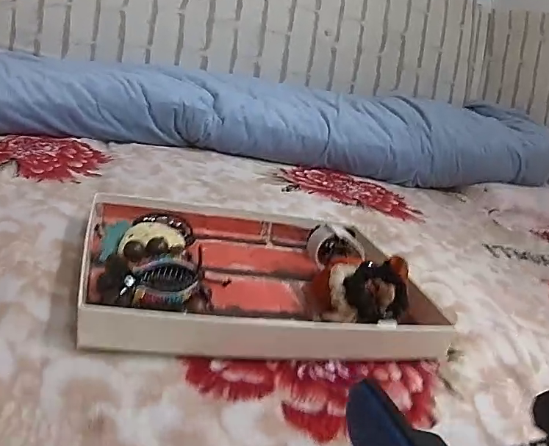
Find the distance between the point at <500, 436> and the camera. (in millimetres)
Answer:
311 millimetres.
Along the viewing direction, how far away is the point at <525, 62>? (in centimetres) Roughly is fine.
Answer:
132 centimetres.
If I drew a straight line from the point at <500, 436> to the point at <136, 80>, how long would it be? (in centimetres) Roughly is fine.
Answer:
87 centimetres.
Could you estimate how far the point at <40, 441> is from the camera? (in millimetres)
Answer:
204 millimetres.
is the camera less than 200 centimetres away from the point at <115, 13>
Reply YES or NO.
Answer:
YES.
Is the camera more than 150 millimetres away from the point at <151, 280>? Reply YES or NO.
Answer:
YES.
